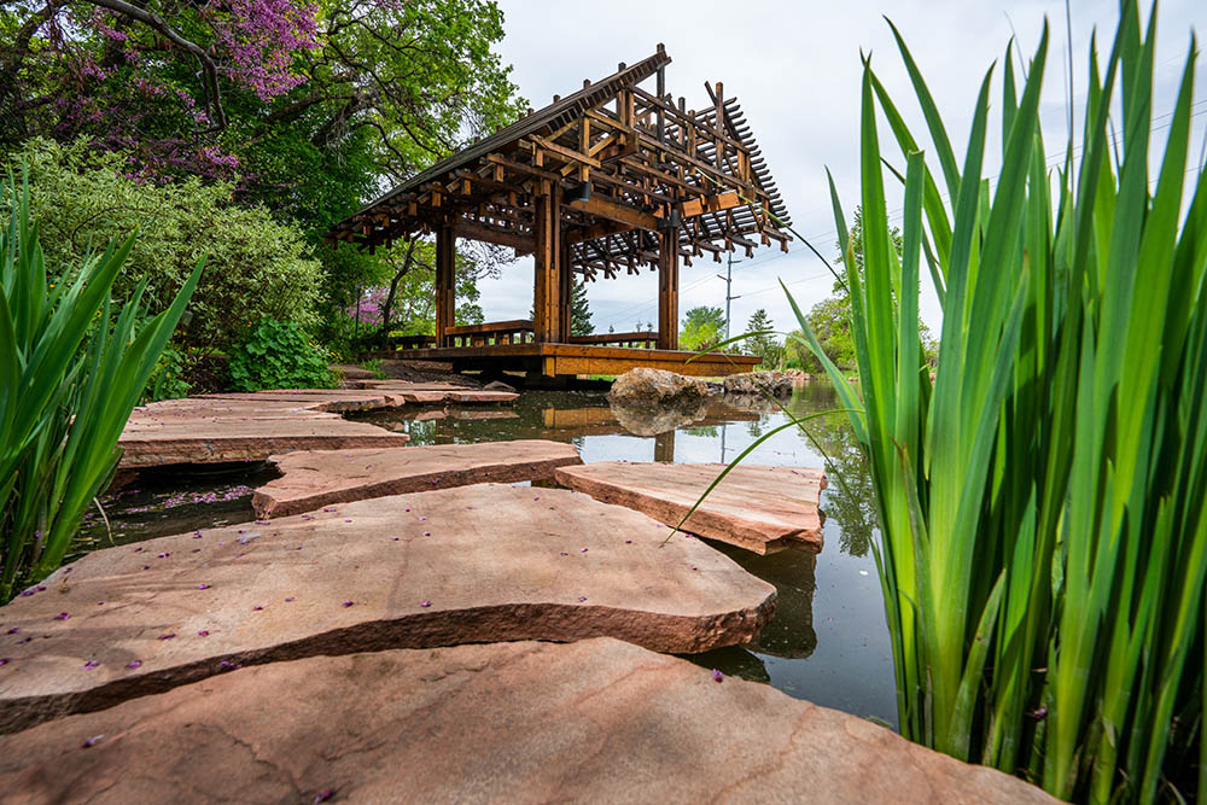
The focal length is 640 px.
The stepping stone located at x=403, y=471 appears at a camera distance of 2.04 metres.
